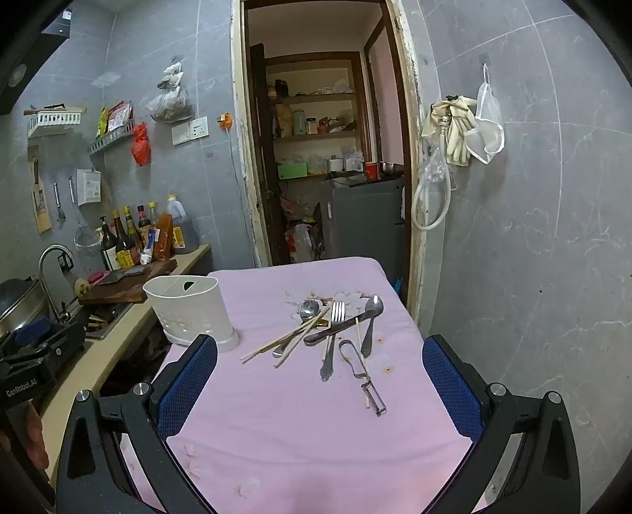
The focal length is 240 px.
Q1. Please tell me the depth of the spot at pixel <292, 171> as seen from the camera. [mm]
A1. 1958mm

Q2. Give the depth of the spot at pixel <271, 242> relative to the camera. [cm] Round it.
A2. 116cm

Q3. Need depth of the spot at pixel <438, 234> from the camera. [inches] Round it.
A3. 40in

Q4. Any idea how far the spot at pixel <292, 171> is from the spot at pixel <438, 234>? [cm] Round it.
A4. 139cm

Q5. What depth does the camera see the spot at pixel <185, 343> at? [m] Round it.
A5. 0.40m

